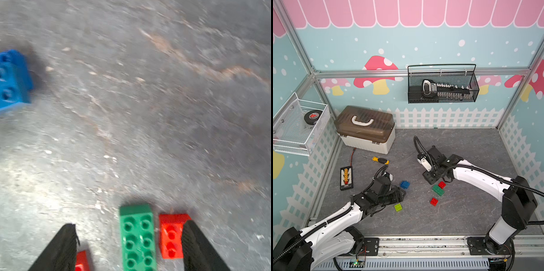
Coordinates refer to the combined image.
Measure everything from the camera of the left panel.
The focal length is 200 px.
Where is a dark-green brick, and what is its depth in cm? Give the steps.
Position in the image: (137, 245)
Edges: (122, 246), (155, 244)
Apparent size = sqrt((155 - 122)^2 + (246 - 244)^2) = 33 px
Real size: about 3.1 cm
Depth = focal length * real size / apparent size = 200 * 3.1 / 33 = 18.8 cm
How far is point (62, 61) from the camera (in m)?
0.196
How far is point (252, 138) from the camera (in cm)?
21.0
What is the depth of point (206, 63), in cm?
20.4
